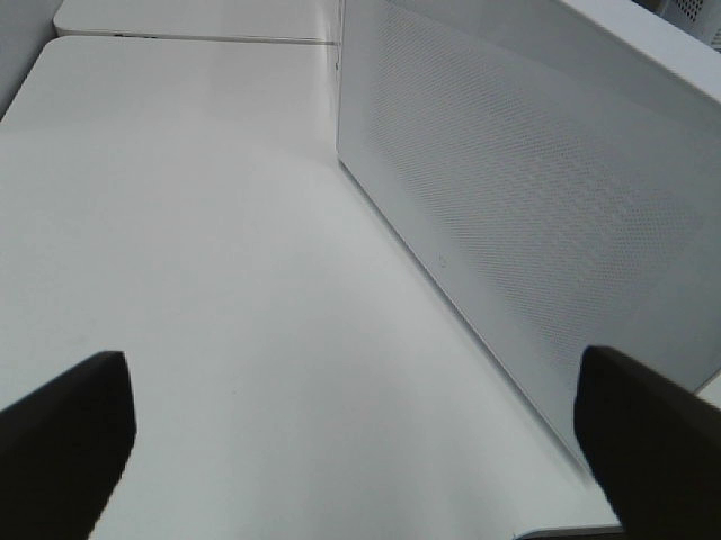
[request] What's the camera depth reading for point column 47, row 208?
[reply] About 48.7 cm
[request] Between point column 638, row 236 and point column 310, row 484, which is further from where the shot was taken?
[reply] Point column 310, row 484
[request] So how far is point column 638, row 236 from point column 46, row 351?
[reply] About 38.3 cm
